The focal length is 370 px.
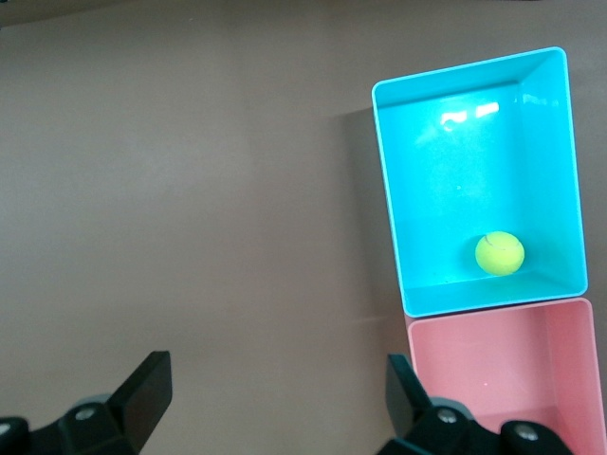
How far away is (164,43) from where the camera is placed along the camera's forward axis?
592 millimetres

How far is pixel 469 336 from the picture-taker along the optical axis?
59.7 centimetres

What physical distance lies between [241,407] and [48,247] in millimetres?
447

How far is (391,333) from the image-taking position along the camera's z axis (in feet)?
2.00

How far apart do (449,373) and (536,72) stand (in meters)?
0.48

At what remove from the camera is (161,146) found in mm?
611

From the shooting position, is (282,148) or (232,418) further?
(232,418)

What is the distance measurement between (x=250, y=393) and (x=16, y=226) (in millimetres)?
516

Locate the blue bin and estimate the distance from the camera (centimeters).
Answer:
[397, 190], 58.3 centimeters

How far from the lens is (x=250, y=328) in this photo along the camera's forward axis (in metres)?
0.63

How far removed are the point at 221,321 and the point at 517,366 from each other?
49.8cm

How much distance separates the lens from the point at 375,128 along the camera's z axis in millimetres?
576

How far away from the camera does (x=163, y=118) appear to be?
1.988 feet

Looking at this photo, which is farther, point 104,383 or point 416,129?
point 104,383

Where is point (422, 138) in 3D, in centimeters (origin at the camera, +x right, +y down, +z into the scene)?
(18.2, -14.0, 57.0)

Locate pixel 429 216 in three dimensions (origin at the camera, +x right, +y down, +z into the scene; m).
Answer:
(0.196, -0.020, 0.583)

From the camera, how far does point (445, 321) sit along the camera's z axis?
598 mm

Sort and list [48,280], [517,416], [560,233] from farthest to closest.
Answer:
1. [48,280]
2. [517,416]
3. [560,233]
